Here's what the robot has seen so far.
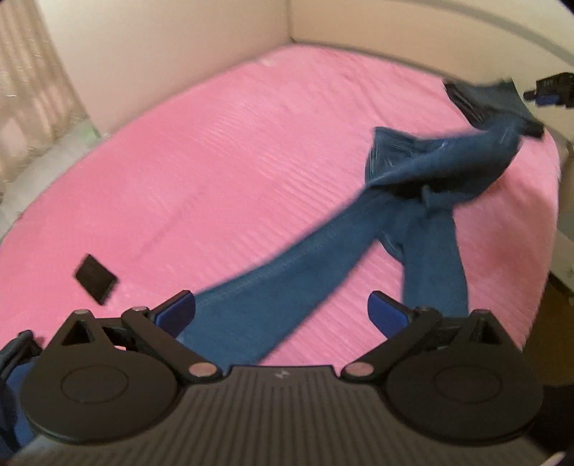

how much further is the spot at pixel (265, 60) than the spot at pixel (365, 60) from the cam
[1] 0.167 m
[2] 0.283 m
[1] 0.167 m
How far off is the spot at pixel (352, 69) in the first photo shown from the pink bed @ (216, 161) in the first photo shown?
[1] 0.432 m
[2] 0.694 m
[2] 0.694 m
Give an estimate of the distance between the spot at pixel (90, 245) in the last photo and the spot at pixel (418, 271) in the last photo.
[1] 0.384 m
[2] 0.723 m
[2] 0.723 m
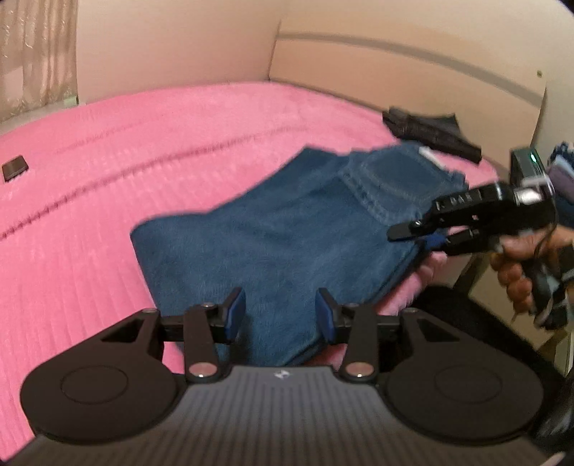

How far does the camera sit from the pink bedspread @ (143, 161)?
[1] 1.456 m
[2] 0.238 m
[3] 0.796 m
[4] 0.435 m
[4] 0.435 m
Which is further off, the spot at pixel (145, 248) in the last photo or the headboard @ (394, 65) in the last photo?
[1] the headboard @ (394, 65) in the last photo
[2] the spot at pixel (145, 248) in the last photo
[1] the headboard @ (394, 65) in the last photo
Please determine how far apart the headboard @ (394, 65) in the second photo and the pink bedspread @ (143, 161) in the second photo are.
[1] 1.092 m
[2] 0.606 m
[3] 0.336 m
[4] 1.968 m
[1] 1.092 m
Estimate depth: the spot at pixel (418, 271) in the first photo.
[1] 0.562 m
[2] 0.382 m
[2] 0.382 m
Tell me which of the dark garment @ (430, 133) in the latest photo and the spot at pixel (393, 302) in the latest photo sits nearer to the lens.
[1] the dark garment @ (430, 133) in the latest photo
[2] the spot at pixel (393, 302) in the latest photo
[2] the spot at pixel (393, 302) in the latest photo
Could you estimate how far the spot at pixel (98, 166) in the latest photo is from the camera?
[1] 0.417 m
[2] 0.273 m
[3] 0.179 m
[1] 0.417 m
